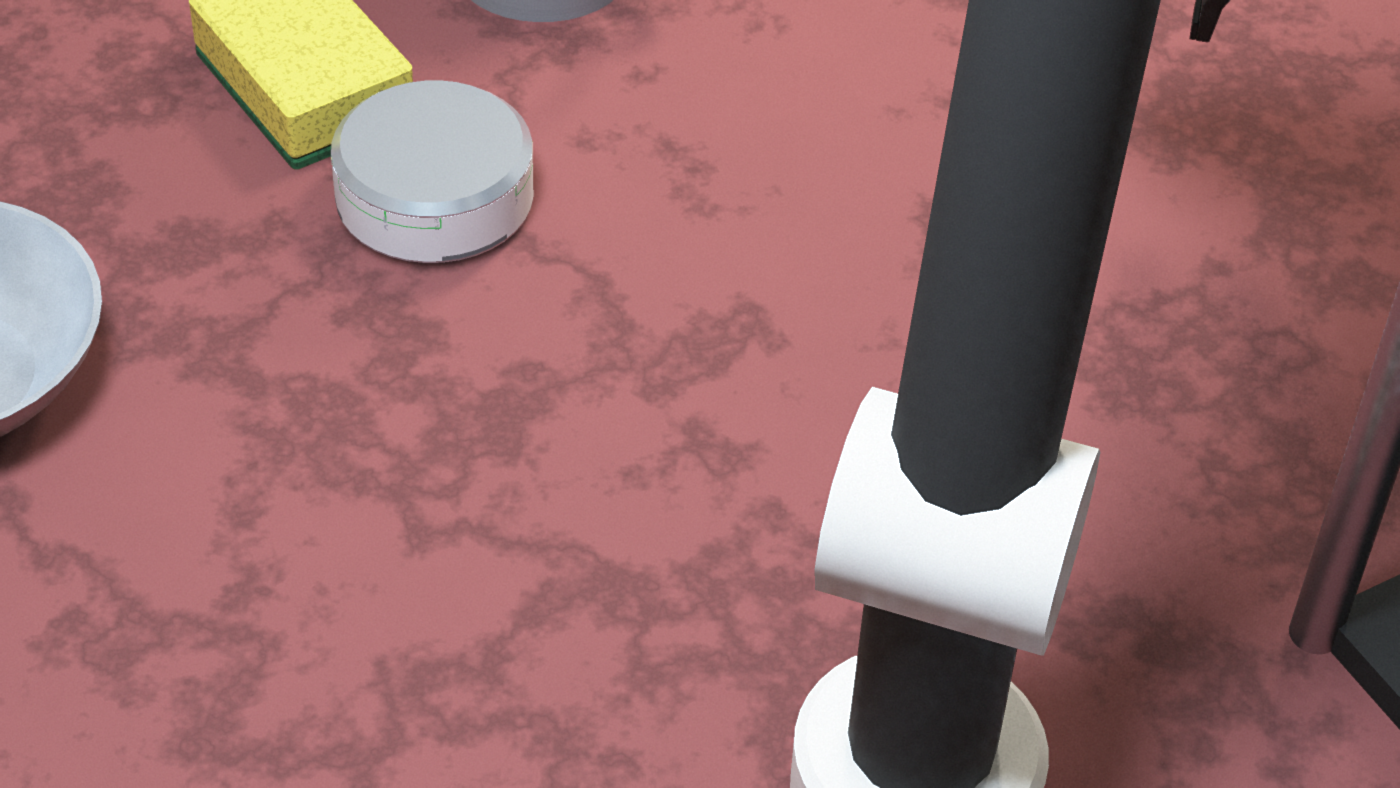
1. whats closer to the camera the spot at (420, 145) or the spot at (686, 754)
Going with the spot at (686, 754).
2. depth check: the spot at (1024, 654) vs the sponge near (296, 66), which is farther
The sponge near (296, 66) is deeper.
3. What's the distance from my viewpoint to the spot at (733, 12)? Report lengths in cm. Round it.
About 123 centimeters from the camera.
